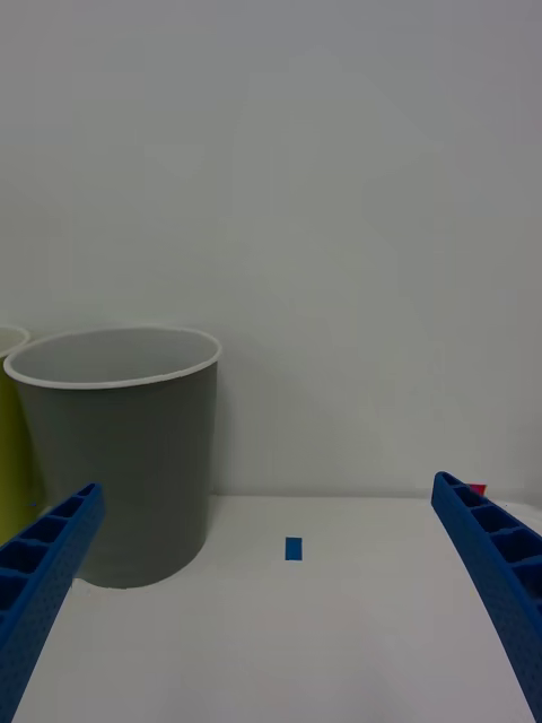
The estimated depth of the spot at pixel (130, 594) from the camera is 44.0cm.
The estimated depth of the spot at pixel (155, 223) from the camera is 50.5cm.
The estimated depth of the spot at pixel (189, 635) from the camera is 39.6cm.
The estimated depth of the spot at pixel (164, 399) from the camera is 38.2cm.
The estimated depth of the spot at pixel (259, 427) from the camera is 59.0cm.
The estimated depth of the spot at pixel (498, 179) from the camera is 48.1cm.
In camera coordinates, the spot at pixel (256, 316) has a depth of 53.9cm.
